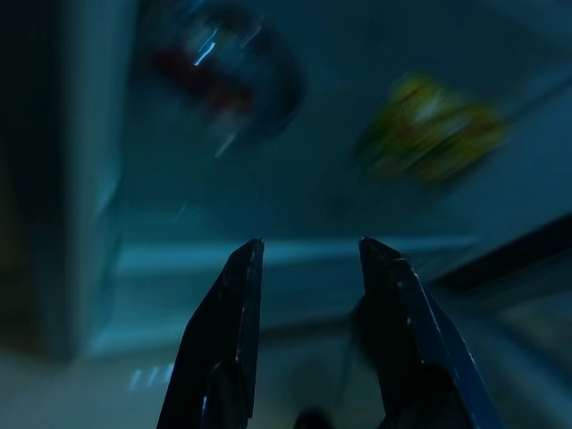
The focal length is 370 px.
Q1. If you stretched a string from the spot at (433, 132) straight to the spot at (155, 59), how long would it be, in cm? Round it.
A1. Approximately 30 centimeters

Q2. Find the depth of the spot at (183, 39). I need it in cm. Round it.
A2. Approximately 33 centimeters

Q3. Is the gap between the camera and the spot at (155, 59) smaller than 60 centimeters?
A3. Yes

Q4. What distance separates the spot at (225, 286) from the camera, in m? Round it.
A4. Approximately 0.08 meters

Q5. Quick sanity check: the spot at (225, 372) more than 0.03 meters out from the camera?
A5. Yes

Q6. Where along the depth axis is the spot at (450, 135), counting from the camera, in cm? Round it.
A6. Approximately 43 centimeters

